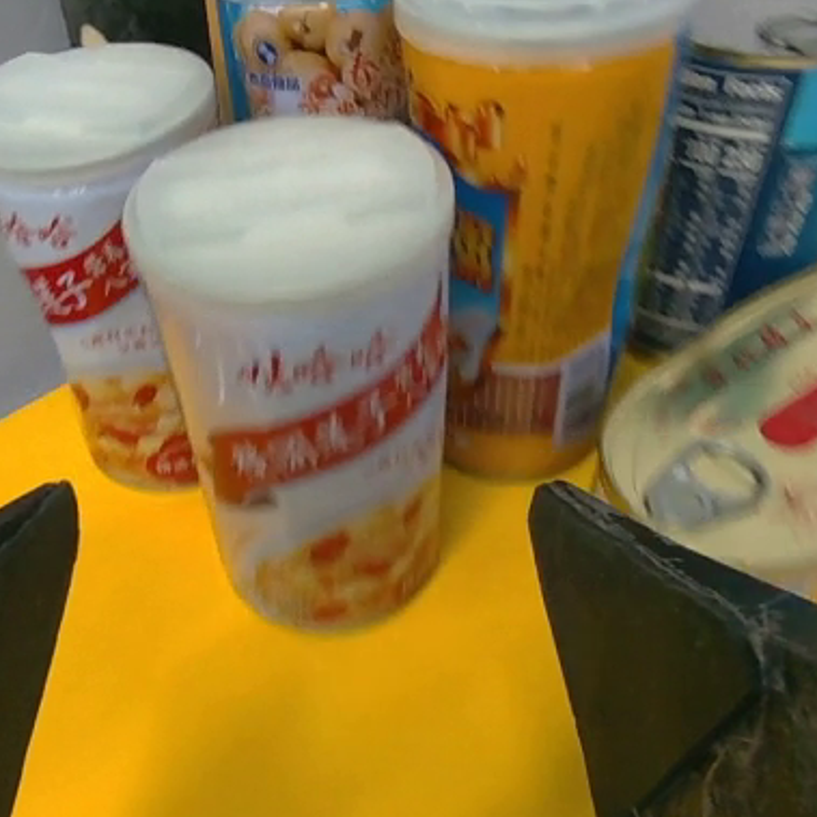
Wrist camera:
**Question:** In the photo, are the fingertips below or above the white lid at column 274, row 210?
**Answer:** Below.

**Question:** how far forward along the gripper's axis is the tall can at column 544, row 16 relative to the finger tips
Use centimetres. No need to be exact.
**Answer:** 8 cm.

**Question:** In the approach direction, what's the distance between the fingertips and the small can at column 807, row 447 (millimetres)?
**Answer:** 44 mm.

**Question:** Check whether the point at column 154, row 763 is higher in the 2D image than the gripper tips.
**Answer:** No.

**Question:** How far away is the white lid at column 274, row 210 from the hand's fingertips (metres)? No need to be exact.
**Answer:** 0.05 m.

